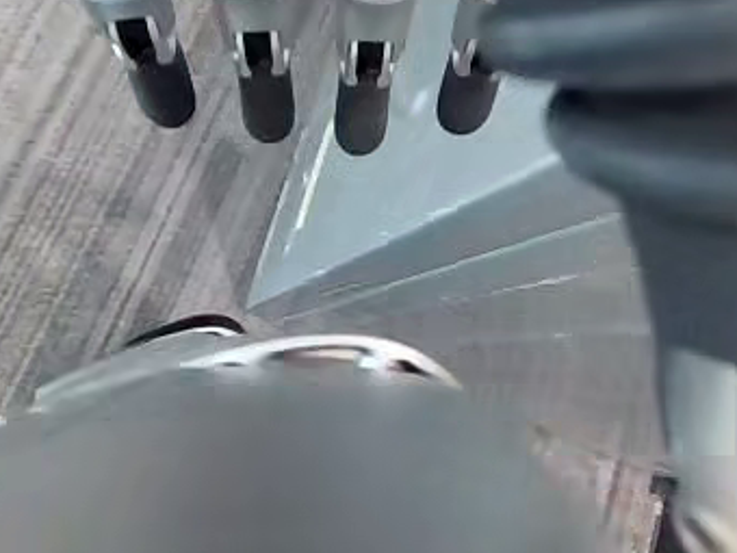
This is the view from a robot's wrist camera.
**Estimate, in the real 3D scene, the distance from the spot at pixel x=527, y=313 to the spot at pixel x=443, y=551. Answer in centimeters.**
17.0 centimeters

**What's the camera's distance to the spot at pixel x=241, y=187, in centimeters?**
60.7 centimeters

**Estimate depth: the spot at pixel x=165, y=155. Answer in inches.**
23.0 inches

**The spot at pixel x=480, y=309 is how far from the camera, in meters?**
0.326 meters

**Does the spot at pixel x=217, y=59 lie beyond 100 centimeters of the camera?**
no

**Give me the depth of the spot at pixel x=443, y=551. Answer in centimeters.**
15.4 centimeters

